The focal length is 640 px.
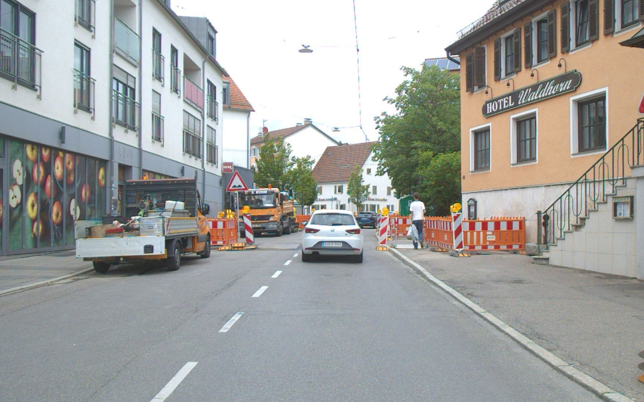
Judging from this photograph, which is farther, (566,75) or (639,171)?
(566,75)

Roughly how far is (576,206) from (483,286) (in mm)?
6868

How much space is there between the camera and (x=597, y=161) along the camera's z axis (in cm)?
1679

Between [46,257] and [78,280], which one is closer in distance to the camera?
[78,280]

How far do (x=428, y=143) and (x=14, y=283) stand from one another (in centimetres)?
2506

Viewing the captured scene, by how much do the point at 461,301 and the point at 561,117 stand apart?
968cm

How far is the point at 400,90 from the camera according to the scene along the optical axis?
3432 cm

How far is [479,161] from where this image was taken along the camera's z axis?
23321 mm

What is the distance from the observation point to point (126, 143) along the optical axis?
26334 millimetres

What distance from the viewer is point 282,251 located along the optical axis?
73.7 feet

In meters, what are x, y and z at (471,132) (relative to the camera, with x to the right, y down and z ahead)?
(5.51, -2.40, 23.42)

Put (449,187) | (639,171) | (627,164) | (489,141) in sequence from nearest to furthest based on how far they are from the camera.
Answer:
(639,171) → (627,164) → (489,141) → (449,187)

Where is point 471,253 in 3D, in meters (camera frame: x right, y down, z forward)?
(4.47, 1.49, 18.93)

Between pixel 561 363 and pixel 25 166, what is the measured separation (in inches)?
657

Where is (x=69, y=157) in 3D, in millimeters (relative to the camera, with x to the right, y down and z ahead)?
(-8342, -1362, 21594)

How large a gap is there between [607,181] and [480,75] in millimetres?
7335

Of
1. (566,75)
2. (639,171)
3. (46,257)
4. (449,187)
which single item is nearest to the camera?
(639,171)

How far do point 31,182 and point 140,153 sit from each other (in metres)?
8.98

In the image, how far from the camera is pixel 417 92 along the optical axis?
116ft

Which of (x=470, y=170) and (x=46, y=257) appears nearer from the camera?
(x=46, y=257)

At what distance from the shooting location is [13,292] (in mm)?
12186

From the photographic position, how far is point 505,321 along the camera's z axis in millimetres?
8619

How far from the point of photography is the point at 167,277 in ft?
47.4
